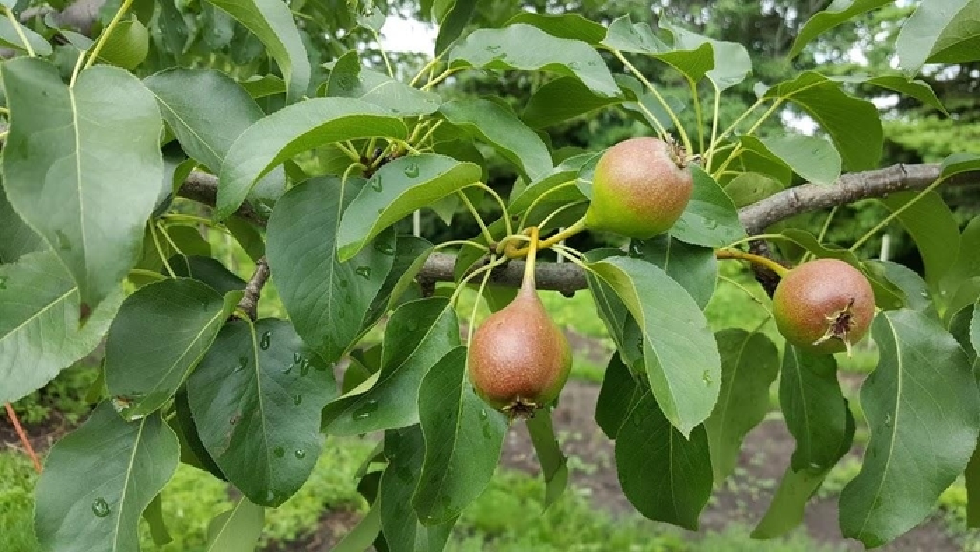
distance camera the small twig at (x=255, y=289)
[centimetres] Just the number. 43.4
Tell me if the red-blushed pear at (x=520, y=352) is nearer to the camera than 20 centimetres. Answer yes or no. No.
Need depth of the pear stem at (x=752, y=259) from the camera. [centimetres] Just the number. 45.9
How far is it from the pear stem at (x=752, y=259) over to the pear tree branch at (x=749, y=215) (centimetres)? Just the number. 2.9
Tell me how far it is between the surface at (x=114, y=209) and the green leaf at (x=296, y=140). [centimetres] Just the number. 6.0
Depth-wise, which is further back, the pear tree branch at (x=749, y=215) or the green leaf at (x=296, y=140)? pear tree branch
